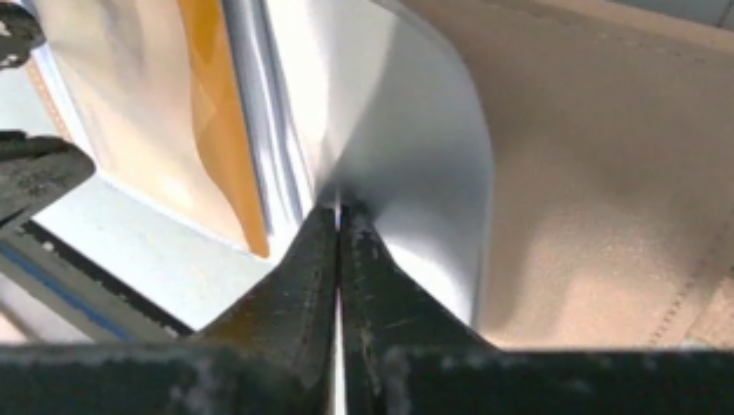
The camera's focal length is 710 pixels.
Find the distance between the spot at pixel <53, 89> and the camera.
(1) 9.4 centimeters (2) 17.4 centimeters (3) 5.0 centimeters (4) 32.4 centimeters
2
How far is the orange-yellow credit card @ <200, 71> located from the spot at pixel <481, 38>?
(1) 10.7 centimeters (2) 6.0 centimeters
2
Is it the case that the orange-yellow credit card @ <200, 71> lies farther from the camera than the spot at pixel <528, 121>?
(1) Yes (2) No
1
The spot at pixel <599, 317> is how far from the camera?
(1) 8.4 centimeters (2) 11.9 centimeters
2
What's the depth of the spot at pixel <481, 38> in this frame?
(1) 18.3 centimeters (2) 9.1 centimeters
2
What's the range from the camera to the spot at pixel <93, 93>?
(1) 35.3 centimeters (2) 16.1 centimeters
2
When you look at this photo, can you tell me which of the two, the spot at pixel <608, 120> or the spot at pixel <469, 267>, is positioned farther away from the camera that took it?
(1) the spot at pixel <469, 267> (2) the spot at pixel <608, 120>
1
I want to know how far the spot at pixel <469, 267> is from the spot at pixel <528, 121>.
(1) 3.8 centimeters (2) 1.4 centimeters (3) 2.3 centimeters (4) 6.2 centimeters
1
